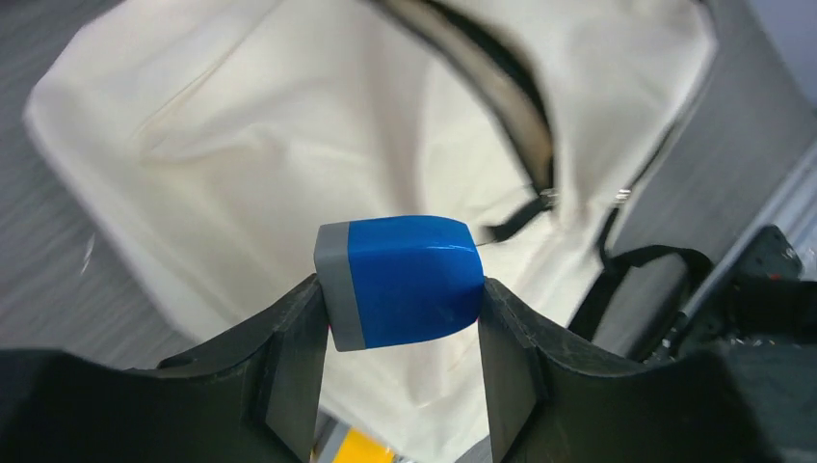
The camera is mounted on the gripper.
the blue marker depth value = 127 mm
the blue marker width, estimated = 50 mm
